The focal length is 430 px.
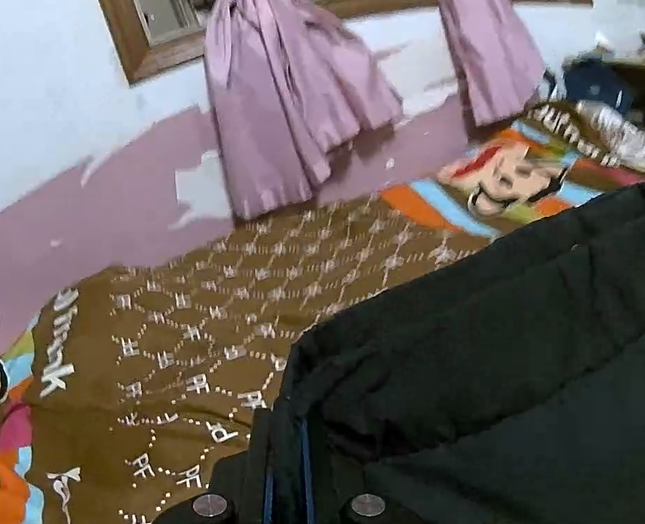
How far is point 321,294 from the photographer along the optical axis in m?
0.659

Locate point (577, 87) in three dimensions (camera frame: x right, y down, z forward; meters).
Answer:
(0.888, -0.625, 1.194)

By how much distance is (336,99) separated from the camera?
3.211 ft

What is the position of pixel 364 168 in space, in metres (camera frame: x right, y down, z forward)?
(0.117, -0.258, 1.154)

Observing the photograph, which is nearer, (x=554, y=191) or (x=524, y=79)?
(x=554, y=191)

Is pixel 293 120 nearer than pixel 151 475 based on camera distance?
No

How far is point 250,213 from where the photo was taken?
3.340ft

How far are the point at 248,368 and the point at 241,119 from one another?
26.16 inches

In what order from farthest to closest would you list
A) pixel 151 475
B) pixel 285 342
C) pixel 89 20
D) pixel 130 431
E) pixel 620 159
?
pixel 620 159, pixel 89 20, pixel 285 342, pixel 130 431, pixel 151 475

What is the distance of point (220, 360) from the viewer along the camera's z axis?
50.0 centimetres

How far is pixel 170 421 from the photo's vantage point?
0.414 metres

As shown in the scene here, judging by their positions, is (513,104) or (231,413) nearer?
(231,413)

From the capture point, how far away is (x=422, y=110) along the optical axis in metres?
1.166

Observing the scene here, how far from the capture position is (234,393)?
447 millimetres

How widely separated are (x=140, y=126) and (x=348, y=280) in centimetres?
64.4

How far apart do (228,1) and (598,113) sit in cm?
105.6

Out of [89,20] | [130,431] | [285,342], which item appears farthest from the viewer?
[89,20]

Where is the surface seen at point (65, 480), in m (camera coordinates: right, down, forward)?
(-0.320, 0.269, 0.409)

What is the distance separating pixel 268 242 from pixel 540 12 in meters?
1.303

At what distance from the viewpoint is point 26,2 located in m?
0.691

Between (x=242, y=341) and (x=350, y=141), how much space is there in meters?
0.732

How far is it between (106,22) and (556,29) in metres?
1.469

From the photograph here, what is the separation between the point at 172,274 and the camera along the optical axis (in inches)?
32.68
